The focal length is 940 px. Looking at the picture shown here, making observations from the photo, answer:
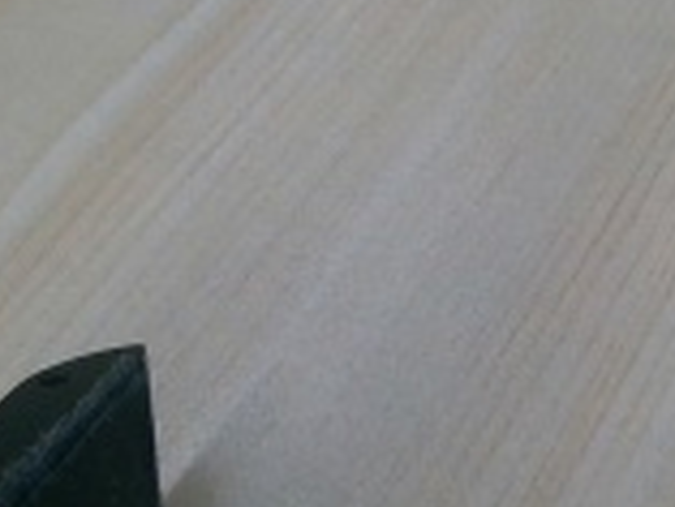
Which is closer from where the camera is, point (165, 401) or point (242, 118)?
point (165, 401)

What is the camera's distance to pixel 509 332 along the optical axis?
0.114 metres

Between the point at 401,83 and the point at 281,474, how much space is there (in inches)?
2.39

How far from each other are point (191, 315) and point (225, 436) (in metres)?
0.017

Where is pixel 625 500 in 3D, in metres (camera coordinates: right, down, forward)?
(0.032, 0.028, 0.101)

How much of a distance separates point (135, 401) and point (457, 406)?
4.1 cm

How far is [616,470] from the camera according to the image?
0.103m

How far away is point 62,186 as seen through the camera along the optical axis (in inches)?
5.19

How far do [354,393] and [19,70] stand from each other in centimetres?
7.2

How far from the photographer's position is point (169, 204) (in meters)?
0.129

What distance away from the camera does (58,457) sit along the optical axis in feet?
0.238

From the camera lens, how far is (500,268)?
11.9cm

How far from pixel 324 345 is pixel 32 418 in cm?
4.5

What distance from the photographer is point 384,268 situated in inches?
4.74

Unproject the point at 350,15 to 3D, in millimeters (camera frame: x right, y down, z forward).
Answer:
(2, -36, 146)

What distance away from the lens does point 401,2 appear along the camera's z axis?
0.481ft

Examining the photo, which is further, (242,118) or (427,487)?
(242,118)

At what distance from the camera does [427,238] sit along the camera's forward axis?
0.122 m

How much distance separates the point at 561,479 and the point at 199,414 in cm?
4.3

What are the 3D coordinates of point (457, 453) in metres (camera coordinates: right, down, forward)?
(0.014, 0.023, 0.106)

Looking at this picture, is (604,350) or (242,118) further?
(242,118)
